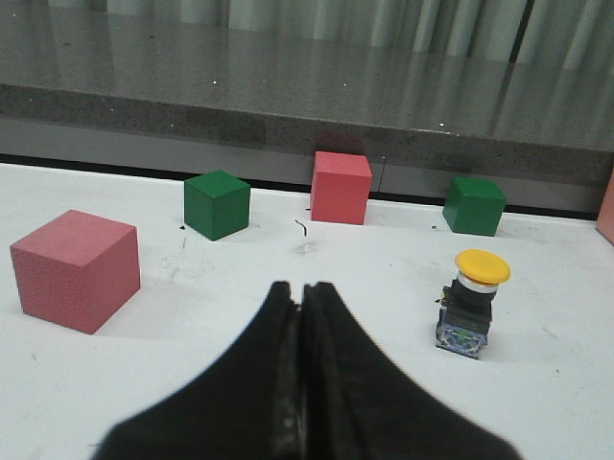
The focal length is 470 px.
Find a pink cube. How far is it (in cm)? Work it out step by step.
Position in the image: (75, 264)
Edge pixels: (11, 252), (139, 287)
Apparent span = sqrt((139 - 11)**2 + (287 - 252)**2) = 133 px
True span ~ 9.4 cm
Depth = focal length * true span / apparent span = 470 * 9.4 / 133 = 33.2 cm
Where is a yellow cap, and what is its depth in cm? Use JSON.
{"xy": [484, 267], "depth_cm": 33.6}
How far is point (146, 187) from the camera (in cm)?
55.0
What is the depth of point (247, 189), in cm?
47.1
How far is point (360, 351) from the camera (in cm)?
8.5
